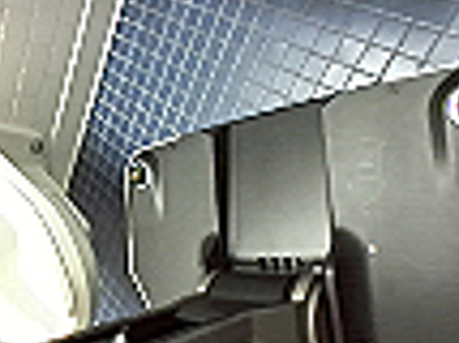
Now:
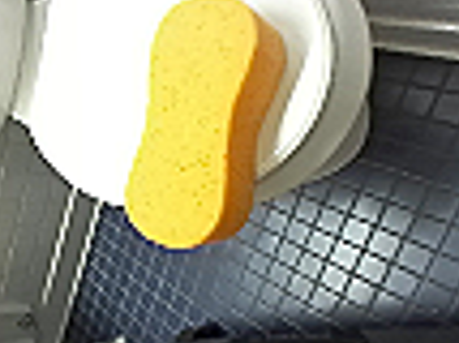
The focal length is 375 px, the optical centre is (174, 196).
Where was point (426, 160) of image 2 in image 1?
out of view
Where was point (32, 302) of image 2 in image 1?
[43, 132]
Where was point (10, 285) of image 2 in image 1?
[23, 105]
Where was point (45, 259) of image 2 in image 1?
[55, 87]
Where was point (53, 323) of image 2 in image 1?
[63, 158]
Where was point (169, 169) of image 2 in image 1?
out of view
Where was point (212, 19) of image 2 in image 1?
out of view
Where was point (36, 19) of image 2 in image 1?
out of view
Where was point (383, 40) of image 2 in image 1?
out of view
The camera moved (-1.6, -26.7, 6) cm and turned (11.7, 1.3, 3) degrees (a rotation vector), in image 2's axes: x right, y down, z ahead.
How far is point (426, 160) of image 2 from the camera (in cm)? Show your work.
Match in image 1: out of view, so can't triangulate
Estimated depth ≈ 66.0 cm
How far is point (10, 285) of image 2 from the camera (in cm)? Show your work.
Match in image 1: (23, 105)
Lens distortion: small
With the camera's turn undone = (23, 105) rotated by (-11.7, -1.3, -3) degrees = (15, 191)
Disparity in y = 191 − 285 = -94 px
Pixels from centre = 191 − 196 = -5 px
Depth = (focal length × move down − pixels from centre × move ahead) / disparity = (375 × (-26.7) − (-5) × 6) / (-94) = (-10012.5 − (-30)) / (-94) = -9982.5 / (-94) = 106.2 cm
